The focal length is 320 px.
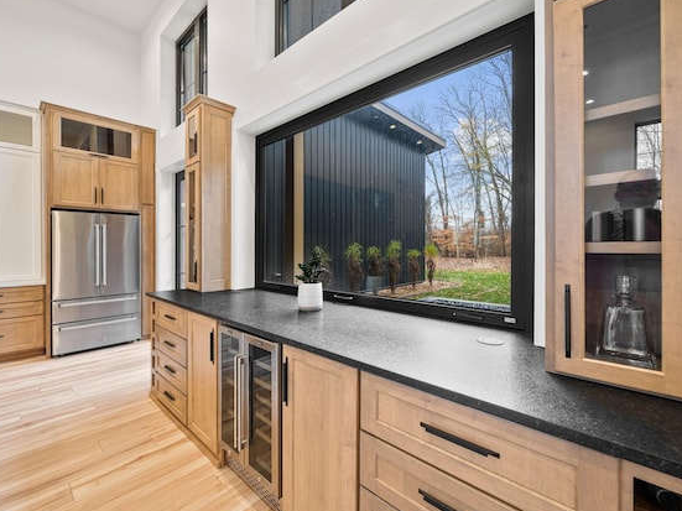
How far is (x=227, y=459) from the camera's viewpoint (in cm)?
182

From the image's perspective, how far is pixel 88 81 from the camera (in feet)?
14.0

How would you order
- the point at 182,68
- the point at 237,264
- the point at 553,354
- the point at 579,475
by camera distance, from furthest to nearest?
the point at 182,68
the point at 237,264
the point at 553,354
the point at 579,475

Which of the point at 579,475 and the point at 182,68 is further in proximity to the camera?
the point at 182,68

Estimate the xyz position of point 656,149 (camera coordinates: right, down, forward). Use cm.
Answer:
(79, -26, 82)

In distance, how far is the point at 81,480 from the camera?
167 cm

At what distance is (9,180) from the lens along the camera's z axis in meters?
3.40

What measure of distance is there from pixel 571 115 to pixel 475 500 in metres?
1.06

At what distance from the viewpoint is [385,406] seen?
39.4 inches

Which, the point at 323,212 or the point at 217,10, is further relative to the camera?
the point at 217,10

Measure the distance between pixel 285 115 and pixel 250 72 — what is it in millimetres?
552

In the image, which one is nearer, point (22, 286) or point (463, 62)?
point (463, 62)

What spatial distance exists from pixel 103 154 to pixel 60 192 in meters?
0.68

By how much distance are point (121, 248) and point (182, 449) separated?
288 centimetres

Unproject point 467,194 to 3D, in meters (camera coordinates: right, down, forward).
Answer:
(0.64, -0.31, 1.65)

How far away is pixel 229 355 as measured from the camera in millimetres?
1694

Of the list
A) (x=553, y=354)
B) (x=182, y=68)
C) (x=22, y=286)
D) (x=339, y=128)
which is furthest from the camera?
(x=182, y=68)

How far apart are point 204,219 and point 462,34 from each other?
2198mm

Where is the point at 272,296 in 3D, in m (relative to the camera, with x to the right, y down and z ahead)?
(-0.53, 0.32, 2.49)

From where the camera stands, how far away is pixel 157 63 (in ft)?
13.9

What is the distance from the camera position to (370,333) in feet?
4.64

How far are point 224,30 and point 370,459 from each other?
3492 mm

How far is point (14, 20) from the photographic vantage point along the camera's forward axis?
12.3 feet
